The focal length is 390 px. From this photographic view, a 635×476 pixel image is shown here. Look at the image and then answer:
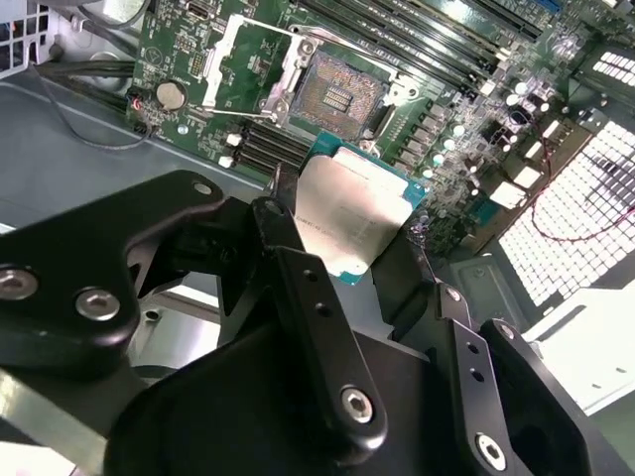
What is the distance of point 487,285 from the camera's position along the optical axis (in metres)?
0.290

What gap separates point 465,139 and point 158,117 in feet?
0.792

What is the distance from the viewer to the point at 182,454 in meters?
0.053

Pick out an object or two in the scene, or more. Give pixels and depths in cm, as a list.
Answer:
- cpu cover (249, 60): 27.9 cm

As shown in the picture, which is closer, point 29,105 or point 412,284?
point 412,284

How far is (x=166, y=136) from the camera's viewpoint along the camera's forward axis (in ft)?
1.029

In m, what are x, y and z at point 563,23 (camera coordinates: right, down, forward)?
(0.164, -0.141, 0.258)

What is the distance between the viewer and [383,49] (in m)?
0.269

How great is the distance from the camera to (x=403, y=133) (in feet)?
1.002

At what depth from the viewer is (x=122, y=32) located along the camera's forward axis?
0.930 ft

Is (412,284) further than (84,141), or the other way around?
(84,141)

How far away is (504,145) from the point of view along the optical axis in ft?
0.981

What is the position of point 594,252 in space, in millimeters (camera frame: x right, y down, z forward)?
(167, 10, 233)

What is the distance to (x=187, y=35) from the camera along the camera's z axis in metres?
0.269

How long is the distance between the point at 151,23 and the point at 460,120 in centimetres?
23.3

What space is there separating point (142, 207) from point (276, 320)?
40 millimetres

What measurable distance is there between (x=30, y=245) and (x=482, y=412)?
88 mm

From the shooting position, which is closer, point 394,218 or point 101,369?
point 101,369
